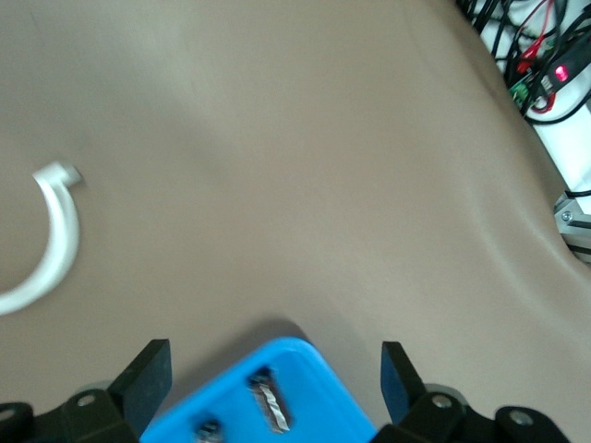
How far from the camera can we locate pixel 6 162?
331 mm

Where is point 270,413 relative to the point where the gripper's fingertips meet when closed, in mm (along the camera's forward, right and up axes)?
(217, -20, -140)

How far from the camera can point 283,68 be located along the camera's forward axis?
0.353 meters

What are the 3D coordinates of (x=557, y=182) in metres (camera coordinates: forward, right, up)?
(0.407, 0.297, 0.050)

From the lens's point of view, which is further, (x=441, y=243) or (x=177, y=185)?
(x=441, y=243)

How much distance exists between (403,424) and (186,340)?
327 millimetres

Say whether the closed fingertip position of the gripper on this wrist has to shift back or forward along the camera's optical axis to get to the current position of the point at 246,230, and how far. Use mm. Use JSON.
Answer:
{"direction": "forward", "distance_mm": 205}

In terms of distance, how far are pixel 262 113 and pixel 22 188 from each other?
23.9 cm

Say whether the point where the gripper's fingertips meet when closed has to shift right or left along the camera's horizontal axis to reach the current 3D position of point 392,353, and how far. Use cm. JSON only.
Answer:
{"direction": "right", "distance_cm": 4.6}

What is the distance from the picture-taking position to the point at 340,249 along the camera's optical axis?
385 millimetres

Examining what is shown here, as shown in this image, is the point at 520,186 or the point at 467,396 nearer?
the point at 520,186

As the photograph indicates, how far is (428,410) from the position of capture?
101mm

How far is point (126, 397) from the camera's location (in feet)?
0.376

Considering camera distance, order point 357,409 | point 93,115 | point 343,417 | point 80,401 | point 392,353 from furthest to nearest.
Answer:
1. point 343,417
2. point 357,409
3. point 93,115
4. point 392,353
5. point 80,401

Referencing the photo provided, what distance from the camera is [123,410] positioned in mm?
112

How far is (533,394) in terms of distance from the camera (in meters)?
0.443

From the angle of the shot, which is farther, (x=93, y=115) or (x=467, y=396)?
(x=467, y=396)

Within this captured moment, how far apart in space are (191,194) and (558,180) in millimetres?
408

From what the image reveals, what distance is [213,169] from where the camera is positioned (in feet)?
1.171

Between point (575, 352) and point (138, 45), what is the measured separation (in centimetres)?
59.7

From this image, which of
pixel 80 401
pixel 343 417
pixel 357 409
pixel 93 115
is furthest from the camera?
pixel 343 417

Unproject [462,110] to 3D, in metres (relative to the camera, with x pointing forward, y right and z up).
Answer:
(0.383, 0.176, 0.124)

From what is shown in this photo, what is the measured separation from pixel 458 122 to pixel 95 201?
38.2 cm

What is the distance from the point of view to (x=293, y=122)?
36.1 centimetres

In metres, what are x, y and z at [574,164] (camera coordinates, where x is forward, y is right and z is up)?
(0.389, 0.303, 0.067)

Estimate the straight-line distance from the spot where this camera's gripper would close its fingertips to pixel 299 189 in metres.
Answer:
0.230

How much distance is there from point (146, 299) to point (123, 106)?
0.627 ft
